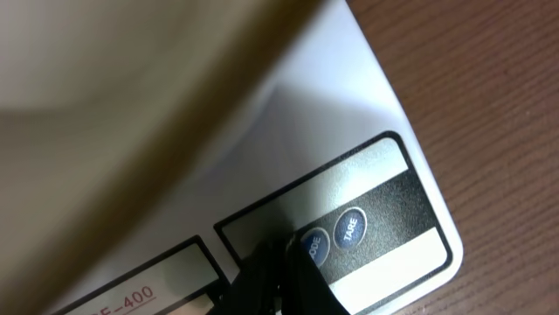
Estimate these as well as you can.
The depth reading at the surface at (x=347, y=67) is 3.6 inches.
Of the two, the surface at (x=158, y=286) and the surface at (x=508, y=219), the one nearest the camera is the surface at (x=158, y=286).
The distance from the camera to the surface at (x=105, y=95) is 3.8 inches.
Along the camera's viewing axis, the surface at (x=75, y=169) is 3.7 inches out.
